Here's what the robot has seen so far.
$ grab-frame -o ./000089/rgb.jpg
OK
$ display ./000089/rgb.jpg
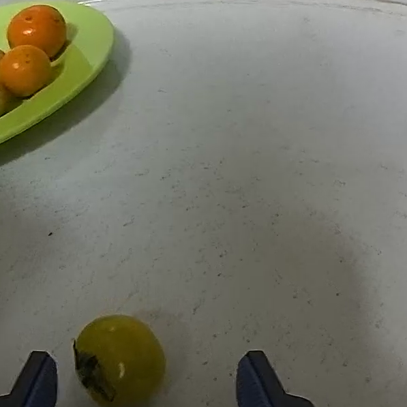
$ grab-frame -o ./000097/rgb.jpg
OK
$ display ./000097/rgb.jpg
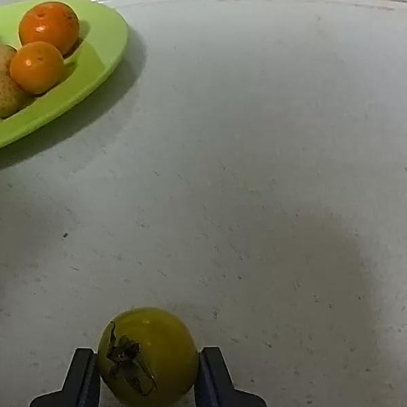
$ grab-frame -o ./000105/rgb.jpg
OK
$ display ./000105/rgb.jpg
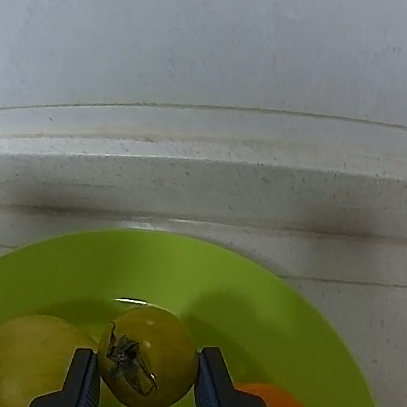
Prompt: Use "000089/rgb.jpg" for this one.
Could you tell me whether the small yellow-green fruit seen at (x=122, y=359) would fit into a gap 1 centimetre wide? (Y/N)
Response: N

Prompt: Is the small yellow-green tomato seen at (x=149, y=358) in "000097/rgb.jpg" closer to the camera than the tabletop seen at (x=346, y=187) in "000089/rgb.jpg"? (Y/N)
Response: Y

